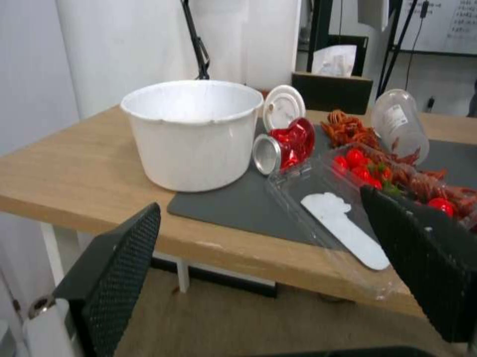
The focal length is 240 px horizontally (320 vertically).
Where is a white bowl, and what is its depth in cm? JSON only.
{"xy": [193, 127], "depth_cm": 30.7}
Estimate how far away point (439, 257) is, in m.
0.072
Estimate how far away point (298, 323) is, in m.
1.124
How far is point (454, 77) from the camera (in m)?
2.419
